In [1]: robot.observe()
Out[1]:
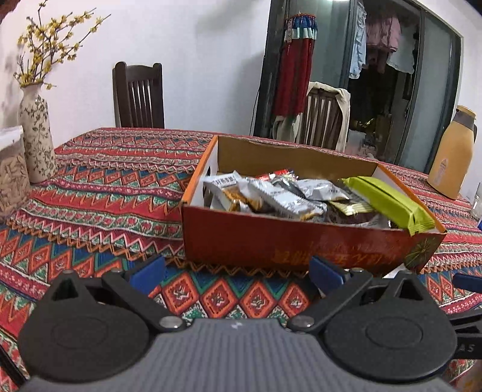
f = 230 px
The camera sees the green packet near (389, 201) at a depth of 22.8 centimetres.
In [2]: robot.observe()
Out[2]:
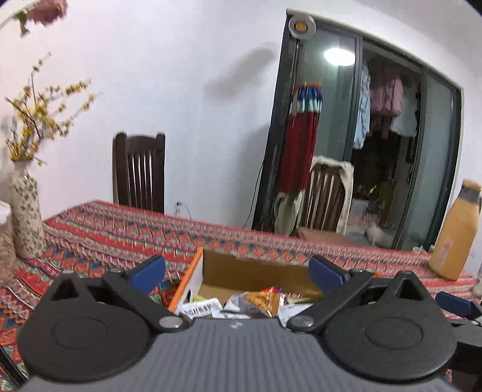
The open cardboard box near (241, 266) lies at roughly 37.2 centimetres from the camera.
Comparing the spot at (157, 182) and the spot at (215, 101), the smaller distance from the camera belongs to the spot at (157, 182).
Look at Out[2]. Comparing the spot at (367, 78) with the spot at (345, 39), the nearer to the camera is the spot at (345, 39).
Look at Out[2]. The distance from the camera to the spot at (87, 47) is 42.7 centimetres.
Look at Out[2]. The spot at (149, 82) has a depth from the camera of 86.6 centimetres.
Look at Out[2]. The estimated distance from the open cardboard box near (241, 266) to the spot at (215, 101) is 169.6 centimetres.
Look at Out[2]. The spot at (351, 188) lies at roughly 157.7 centimetres from the camera.
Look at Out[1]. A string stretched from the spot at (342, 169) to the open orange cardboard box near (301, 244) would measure 26.5 centimetres.
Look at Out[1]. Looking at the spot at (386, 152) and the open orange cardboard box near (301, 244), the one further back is the spot at (386, 152).
